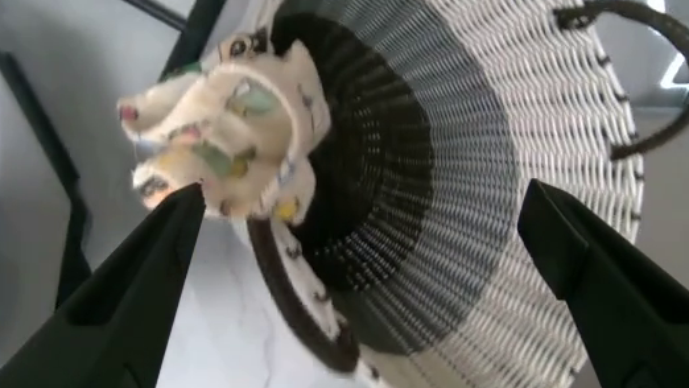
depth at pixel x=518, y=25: 38.5cm.
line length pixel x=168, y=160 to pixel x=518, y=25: 32.6cm.
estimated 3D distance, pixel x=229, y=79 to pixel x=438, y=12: 32.0cm.
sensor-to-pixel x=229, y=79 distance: 18.7cm.
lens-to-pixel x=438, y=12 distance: 43.9cm.
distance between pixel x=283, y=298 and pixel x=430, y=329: 37.0cm.
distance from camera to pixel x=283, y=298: 21.4cm.
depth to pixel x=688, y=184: 90.5cm.
